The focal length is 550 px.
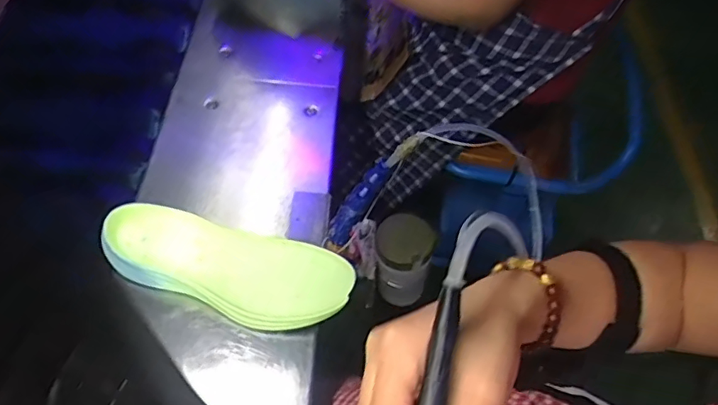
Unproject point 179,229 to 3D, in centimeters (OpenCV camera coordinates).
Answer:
(-20.5, 3.0, 62.4)

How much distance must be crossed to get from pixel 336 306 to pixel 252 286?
9.7 cm

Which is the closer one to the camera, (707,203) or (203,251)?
(203,251)

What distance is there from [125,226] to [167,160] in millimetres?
142

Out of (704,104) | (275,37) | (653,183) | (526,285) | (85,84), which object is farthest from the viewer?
(653,183)

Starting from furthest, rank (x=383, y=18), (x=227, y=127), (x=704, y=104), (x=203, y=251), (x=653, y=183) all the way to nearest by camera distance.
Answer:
(x=653, y=183) > (x=704, y=104) > (x=383, y=18) > (x=227, y=127) > (x=203, y=251)

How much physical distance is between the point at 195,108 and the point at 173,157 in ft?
0.32

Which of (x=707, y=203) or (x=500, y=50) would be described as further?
(x=707, y=203)

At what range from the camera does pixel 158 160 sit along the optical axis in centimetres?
72.9

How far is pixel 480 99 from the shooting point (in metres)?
0.92

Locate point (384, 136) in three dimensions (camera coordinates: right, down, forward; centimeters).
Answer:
(5.1, -13.0, 107.3)

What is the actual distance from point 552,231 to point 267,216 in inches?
35.37

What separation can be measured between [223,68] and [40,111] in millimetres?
364

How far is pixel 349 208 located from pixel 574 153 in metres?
0.73

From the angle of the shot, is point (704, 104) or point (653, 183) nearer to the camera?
point (704, 104)

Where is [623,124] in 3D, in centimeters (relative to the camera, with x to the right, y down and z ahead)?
(55.2, -16.2, 114.2)

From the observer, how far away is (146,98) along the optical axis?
88.7 centimetres

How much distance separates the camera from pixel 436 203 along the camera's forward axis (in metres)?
1.32

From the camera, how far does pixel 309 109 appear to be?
0.81 metres

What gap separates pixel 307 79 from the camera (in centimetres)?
84.0

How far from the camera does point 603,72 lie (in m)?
0.95

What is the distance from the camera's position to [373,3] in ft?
3.59

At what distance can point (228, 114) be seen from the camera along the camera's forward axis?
2.585 ft
